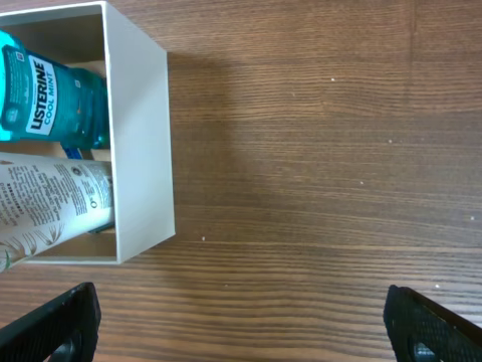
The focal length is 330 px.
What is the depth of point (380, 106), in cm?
29.3
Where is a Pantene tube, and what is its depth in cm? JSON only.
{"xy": [17, 202], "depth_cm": 17.4}
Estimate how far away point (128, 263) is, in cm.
34.1
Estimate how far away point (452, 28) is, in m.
0.281
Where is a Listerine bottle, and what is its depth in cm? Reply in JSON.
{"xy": [10, 97], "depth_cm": 21.8}
